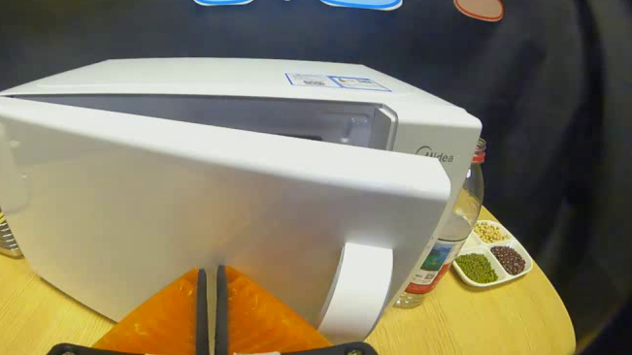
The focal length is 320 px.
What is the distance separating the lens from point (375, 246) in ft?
0.409

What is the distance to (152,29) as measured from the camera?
0.433 meters

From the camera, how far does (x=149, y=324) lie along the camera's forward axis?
87 millimetres

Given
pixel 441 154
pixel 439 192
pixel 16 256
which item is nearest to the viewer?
pixel 439 192

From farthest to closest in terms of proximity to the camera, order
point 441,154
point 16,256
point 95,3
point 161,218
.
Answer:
point 95,3 → point 16,256 → point 441,154 → point 161,218

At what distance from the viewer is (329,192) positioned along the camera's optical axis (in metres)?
0.113

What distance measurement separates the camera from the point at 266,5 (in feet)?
1.434

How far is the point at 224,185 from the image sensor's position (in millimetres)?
118

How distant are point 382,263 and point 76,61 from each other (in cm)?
62.5

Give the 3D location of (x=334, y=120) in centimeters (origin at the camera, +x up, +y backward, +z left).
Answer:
(3.9, -19.5, -1.2)

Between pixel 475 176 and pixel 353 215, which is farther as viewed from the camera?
pixel 475 176

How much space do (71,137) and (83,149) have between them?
0.010 m

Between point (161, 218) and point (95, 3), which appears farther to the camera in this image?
point (95, 3)

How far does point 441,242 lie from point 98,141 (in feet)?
0.929

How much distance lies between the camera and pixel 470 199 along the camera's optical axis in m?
0.269

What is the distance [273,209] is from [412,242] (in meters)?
0.058

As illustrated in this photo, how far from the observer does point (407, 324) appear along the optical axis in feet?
1.004

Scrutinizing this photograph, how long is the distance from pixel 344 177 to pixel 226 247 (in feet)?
0.211

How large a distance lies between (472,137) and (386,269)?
0.130 metres

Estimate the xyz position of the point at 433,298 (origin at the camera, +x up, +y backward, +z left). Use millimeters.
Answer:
(-166, -345, -155)

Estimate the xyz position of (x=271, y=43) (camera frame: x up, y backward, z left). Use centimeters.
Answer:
(24.8, -47.0, 6.1)

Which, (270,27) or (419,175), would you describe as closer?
(419,175)

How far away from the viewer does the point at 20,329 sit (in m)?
0.177
